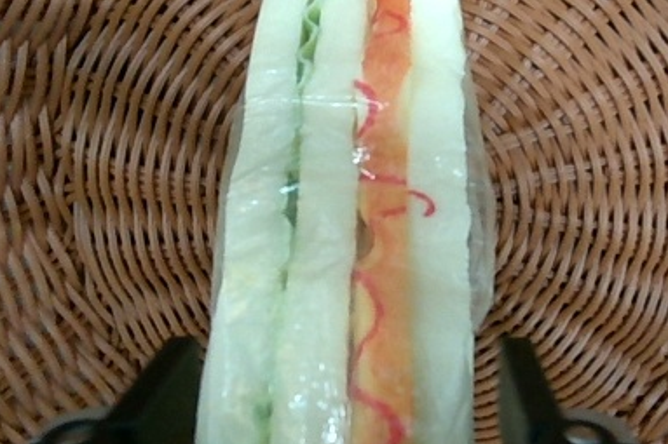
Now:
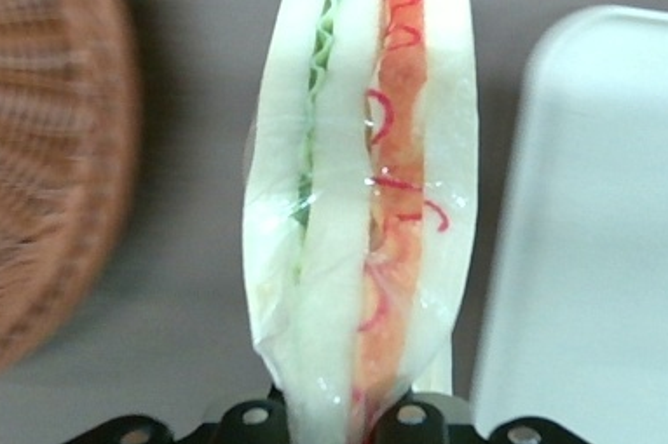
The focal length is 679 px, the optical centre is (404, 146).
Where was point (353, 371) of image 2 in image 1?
moved
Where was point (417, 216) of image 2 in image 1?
moved
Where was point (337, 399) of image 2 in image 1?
moved
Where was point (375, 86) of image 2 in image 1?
moved
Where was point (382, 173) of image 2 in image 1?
moved
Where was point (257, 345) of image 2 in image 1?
moved
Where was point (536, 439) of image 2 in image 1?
on the gripper
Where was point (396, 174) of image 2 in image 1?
moved
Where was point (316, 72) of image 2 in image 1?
moved
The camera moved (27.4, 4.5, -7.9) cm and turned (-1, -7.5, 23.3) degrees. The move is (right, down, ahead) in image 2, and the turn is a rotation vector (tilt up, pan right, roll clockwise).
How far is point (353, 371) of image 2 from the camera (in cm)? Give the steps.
Match in image 1: it moved, so can't triangulate
Estimated depth ≈ 11.9 cm
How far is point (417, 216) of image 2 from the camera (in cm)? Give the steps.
Match in image 1: it moved, so can't triangulate
Estimated depth ≈ 13.0 cm
